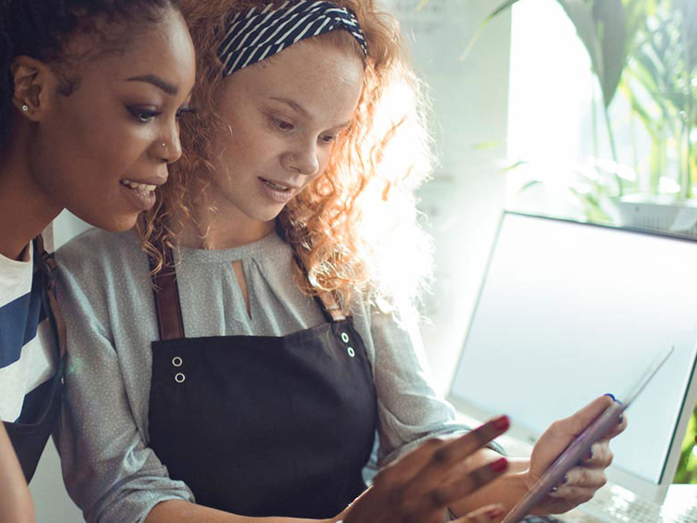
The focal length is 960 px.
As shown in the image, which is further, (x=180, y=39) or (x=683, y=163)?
(x=683, y=163)

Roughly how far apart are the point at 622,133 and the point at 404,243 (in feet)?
3.99

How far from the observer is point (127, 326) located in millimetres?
1180

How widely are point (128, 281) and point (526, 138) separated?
128 centimetres

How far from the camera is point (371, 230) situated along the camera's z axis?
1399mm

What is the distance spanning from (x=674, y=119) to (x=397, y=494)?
1.53 m

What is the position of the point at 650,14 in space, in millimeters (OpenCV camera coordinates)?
(611, -504, 2055)

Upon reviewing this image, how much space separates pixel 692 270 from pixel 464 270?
2.16ft

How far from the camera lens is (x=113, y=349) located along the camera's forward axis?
1.15 metres

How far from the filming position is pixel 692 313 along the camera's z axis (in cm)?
138

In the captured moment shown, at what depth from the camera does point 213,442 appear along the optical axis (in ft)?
3.80

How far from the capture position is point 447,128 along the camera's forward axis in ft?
6.40

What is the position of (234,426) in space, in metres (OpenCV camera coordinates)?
(-0.14, 0.20, 1.16)

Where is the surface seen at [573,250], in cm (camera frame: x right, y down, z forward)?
(36, -2, 161)

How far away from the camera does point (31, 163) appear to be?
2.84ft

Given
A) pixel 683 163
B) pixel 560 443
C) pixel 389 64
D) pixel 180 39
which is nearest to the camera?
pixel 180 39

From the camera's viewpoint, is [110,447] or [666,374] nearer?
[110,447]

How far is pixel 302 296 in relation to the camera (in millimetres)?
1309

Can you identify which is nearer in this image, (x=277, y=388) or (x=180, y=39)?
(x=180, y=39)

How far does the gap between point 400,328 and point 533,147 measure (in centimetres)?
103

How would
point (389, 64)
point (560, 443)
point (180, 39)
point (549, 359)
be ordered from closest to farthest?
1. point (180, 39)
2. point (560, 443)
3. point (389, 64)
4. point (549, 359)

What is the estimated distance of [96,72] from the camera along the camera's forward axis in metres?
0.83

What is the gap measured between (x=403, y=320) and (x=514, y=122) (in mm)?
903
